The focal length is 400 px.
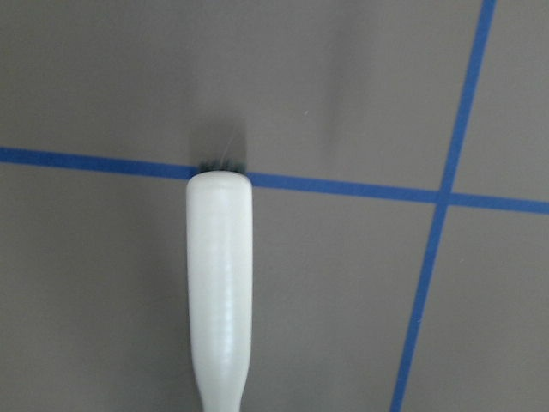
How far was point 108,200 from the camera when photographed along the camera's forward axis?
273mm

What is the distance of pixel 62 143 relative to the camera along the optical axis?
261 mm

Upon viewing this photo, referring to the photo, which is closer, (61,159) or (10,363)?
(61,159)

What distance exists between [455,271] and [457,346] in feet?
0.23

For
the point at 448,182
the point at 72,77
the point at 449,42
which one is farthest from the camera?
the point at 448,182

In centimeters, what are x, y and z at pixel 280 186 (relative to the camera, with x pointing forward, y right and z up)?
(28.6, 0.4, 1.3)

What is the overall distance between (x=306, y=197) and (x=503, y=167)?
154 millimetres

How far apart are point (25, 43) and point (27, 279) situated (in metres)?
0.16

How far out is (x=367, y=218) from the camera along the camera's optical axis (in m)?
0.30

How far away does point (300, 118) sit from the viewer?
0.905ft

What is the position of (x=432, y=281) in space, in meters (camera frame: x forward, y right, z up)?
(0.321, 0.127, -0.062)

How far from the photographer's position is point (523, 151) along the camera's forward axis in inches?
11.94

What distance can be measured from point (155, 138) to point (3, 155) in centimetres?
9.8

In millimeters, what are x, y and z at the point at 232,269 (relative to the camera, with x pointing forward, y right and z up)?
(239, -26, -39)

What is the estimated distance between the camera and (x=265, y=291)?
0.998 feet

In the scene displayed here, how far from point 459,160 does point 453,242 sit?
0.214 feet

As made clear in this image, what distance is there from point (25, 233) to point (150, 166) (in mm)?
97

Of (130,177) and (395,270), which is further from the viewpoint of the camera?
(395,270)

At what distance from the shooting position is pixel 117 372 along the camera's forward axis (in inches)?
12.00

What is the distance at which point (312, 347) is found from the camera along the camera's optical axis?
1.054 ft

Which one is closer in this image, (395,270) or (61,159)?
(61,159)

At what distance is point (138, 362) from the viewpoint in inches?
12.01

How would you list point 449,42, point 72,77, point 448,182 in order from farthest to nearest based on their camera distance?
point 448,182, point 449,42, point 72,77
